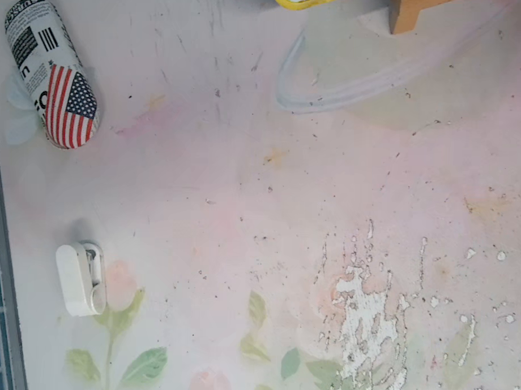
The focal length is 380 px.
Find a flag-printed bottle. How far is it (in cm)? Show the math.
Location: (50, 68)
Opposite edges: (19, 0), (83, 143)
Apparent size = √((83 − 19)² + (143 − 0)²) = 157 px
True size ≈ 15.9 cm
Depth = focal length × true size / apparent size = 380 × 15.9 / 157 = 38.5 cm
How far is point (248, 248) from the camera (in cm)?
35.2
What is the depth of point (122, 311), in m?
0.37
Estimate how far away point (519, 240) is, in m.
0.31
